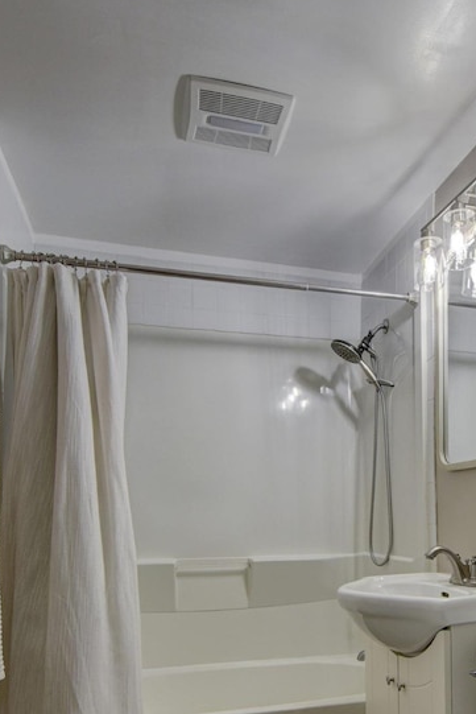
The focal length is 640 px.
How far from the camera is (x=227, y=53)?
6.32ft

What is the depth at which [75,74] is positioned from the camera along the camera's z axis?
205 centimetres

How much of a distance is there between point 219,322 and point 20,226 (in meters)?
0.97

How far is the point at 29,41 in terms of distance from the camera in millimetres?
1942

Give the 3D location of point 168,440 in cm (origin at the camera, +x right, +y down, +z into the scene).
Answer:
(-33, 41, 313)

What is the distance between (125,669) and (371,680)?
0.80 meters

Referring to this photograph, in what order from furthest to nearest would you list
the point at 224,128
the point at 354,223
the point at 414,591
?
the point at 354,223
the point at 224,128
the point at 414,591

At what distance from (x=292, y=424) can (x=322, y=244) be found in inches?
34.9

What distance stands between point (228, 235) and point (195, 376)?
0.68 metres

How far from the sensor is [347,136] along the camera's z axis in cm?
225

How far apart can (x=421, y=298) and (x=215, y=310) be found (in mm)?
1115

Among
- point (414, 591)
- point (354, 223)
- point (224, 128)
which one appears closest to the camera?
point (414, 591)

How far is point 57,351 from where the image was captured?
7.35 feet

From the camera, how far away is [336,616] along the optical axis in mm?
3005

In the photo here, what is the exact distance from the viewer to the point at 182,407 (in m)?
3.18

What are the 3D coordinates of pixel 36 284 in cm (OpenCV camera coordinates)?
(-66, -22, 230)

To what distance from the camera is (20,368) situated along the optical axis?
2210 mm

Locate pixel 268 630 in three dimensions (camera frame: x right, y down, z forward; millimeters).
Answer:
(140, 1309, 2932)

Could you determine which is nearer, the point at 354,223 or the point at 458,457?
the point at 458,457

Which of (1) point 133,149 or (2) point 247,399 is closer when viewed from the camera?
(1) point 133,149

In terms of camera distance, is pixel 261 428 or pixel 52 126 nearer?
pixel 52 126

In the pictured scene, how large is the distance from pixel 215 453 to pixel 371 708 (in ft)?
4.91

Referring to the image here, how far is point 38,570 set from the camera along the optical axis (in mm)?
2031
